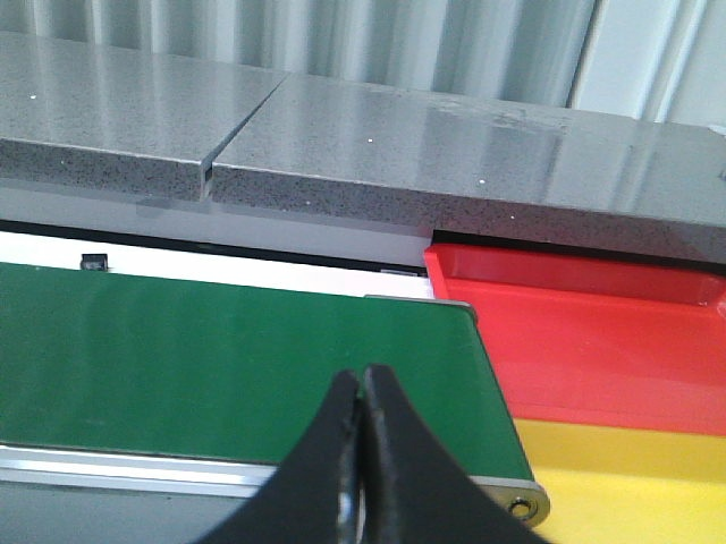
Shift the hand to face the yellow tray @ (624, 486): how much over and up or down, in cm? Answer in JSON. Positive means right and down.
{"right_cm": 15.7, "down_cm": 18.0}
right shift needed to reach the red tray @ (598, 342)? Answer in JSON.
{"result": true}
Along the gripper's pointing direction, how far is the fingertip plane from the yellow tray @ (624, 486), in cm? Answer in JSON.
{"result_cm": 17.6}
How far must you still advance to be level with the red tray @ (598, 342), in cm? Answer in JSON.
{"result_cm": 34.0}
